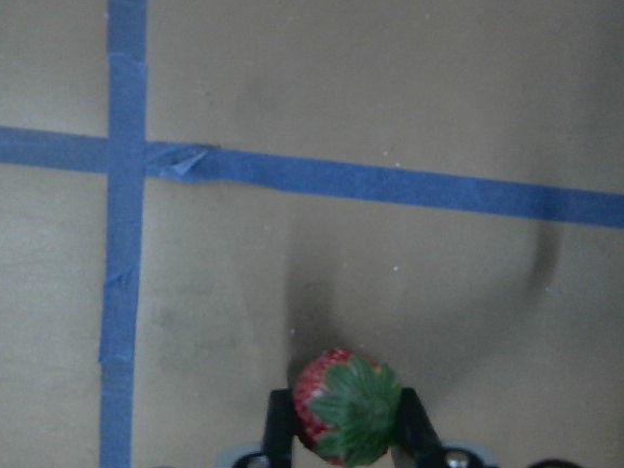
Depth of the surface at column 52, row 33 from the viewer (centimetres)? 13.0 cm
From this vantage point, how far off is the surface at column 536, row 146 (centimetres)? 14.5 cm
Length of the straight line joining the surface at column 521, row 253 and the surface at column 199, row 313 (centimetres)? 9.9 cm
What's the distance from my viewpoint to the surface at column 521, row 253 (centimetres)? 15.2 cm
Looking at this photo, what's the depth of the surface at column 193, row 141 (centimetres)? 13.9 cm
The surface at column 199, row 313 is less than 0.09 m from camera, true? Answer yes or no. no
